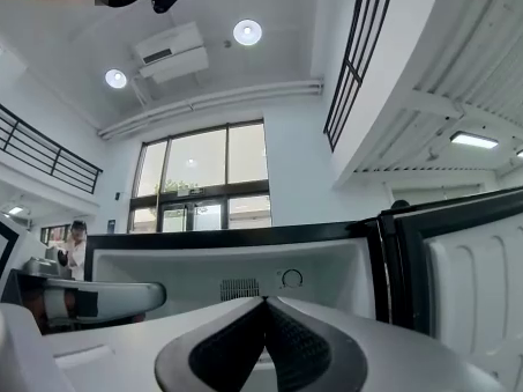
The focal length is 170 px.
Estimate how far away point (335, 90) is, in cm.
247.0
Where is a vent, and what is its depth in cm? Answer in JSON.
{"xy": [236, 287], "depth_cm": 37.1}
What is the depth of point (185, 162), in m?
3.970
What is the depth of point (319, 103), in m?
3.530
